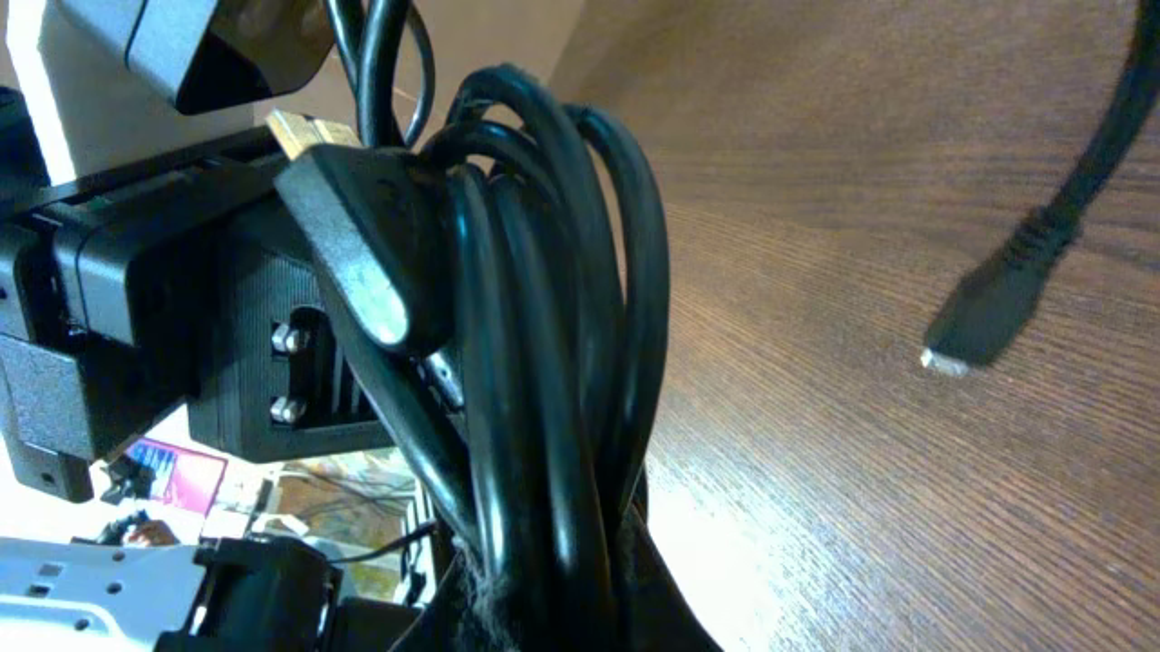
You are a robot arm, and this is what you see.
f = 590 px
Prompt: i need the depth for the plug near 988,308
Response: about 184mm

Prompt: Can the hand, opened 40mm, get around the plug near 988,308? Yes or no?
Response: yes

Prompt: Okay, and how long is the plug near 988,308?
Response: about 55mm

